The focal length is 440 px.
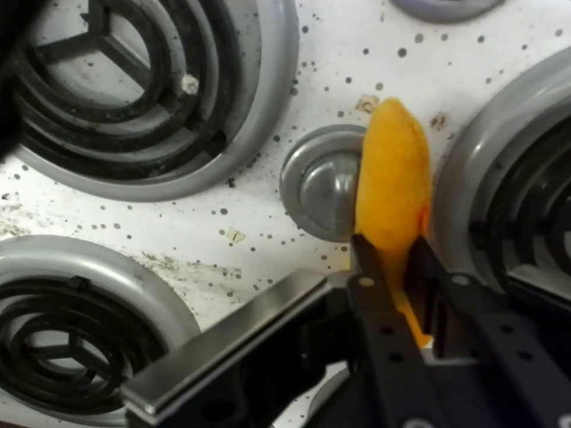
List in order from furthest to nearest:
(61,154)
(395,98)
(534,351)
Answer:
(61,154)
(395,98)
(534,351)

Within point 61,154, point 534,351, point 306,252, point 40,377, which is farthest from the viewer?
point 40,377

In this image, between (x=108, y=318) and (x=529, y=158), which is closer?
(x=529, y=158)

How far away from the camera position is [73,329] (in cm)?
22.4

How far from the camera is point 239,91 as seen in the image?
0.534 ft

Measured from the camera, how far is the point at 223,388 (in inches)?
3.47

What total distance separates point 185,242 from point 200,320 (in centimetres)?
5.0

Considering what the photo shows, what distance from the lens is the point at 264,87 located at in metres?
0.16

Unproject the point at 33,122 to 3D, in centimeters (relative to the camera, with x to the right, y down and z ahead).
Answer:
(-9.4, -3.5, 17.2)

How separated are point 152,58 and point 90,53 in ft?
0.09

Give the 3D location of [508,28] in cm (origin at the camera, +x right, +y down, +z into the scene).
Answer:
(7.6, -6.3, 14.4)

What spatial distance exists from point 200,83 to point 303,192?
0.06 meters

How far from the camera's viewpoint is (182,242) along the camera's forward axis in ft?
0.69

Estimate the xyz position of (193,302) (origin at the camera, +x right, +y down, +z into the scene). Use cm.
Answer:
(-4.7, 4.6, 22.9)

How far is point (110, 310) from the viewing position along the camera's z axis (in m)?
0.22

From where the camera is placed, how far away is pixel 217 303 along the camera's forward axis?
22.7cm

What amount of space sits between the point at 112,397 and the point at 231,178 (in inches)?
5.98

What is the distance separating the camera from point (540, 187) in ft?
0.51

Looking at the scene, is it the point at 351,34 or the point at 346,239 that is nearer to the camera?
the point at 351,34

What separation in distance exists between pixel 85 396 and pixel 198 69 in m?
0.20

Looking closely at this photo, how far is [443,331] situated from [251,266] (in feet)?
0.41

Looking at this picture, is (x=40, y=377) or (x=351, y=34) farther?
(x=40, y=377)

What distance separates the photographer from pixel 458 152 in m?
0.16
